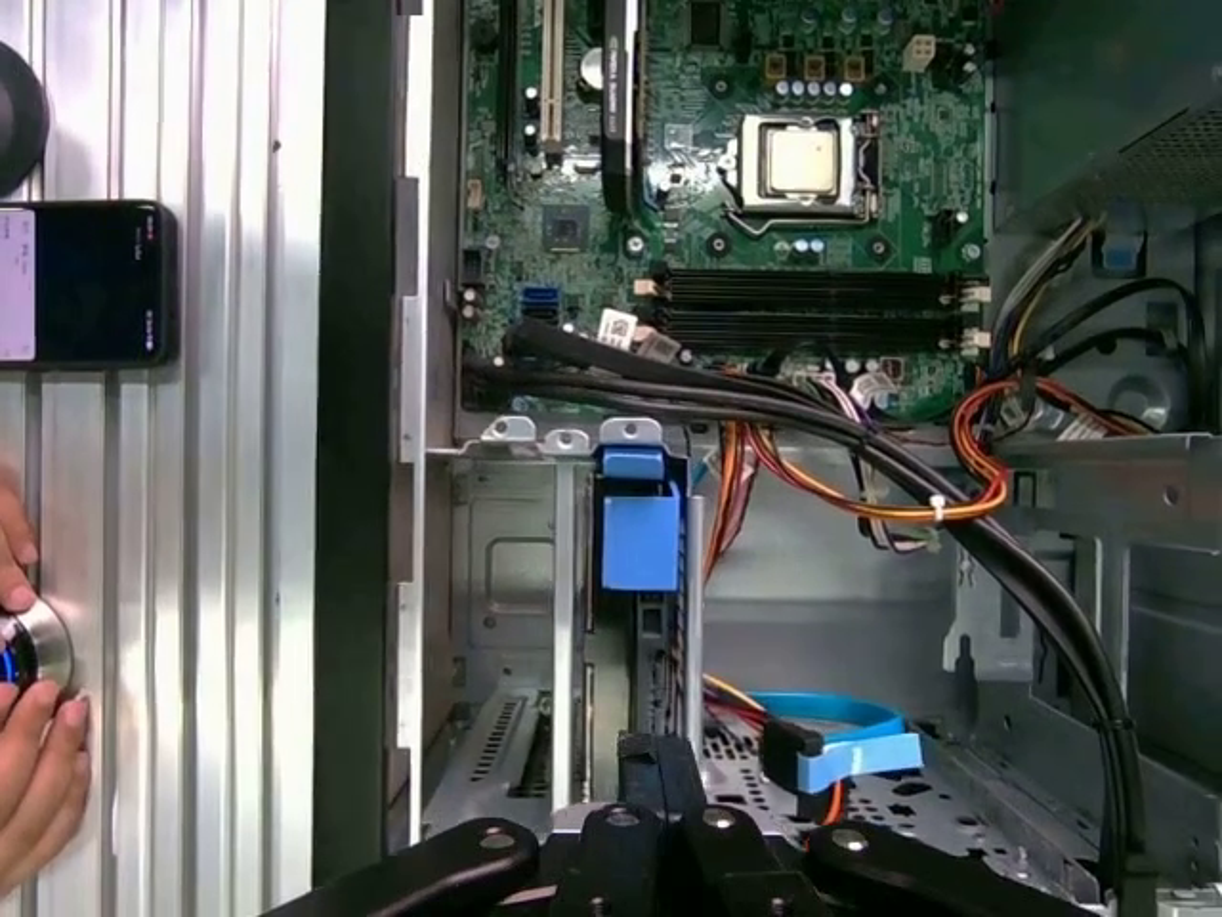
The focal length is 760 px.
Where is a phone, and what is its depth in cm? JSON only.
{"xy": [86, 285], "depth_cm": 35.4}
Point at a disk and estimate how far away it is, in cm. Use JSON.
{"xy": [640, 533], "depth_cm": 21.0}
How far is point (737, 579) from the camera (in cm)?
36.6
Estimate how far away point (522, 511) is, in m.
0.36
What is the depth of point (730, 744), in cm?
34.5
